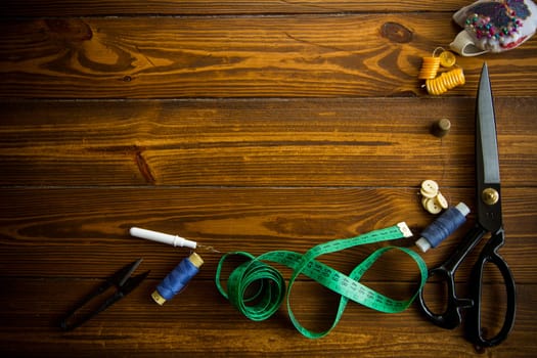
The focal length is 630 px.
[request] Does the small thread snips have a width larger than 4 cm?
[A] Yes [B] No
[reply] B
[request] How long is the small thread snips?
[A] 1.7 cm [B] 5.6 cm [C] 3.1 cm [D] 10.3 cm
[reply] D
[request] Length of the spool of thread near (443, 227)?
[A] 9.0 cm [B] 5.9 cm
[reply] B
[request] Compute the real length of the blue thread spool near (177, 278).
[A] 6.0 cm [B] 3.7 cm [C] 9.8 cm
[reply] A
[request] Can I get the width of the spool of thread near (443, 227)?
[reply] 1.9 cm
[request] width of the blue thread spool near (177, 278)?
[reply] 1.8 cm
